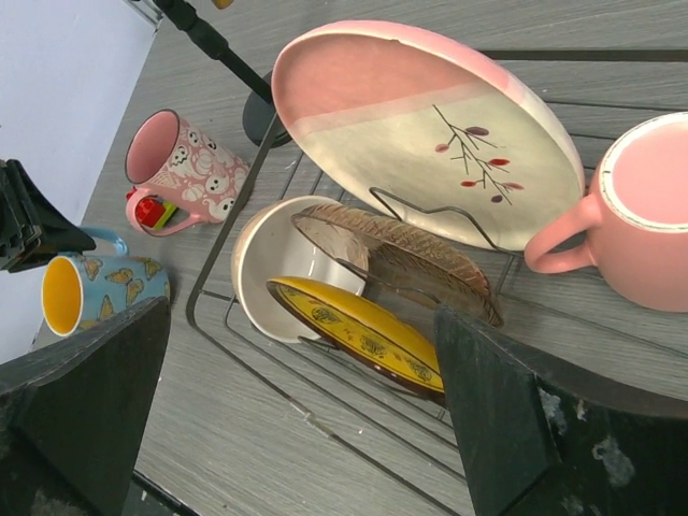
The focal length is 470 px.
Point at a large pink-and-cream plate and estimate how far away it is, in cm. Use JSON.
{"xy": [410, 117], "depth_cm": 26.8}
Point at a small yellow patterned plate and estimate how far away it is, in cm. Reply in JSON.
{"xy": [406, 354], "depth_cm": 26.7}
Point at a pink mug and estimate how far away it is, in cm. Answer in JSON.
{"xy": [667, 215], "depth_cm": 19.7}
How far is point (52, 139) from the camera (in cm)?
79.0
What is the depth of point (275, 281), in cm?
29.2
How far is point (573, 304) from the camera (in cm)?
32.0
